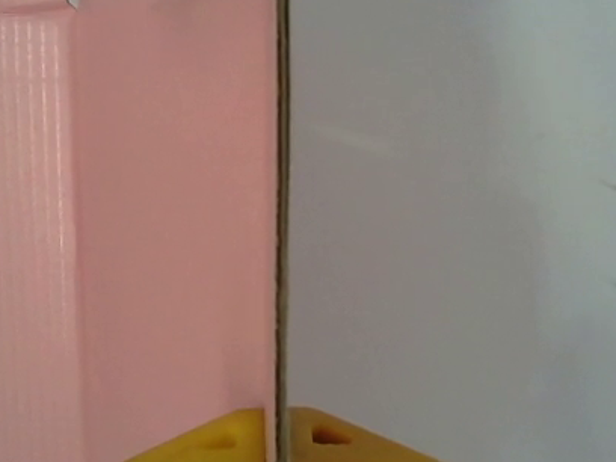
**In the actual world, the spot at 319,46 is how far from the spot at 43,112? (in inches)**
~4.5 inches

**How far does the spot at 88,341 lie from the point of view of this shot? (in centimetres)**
~15.7 centimetres

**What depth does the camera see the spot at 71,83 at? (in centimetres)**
~15.1 centimetres

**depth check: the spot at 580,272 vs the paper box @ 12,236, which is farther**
The spot at 580,272

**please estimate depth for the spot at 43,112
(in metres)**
~0.150 metres

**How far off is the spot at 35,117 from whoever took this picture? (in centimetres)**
~15.0 centimetres

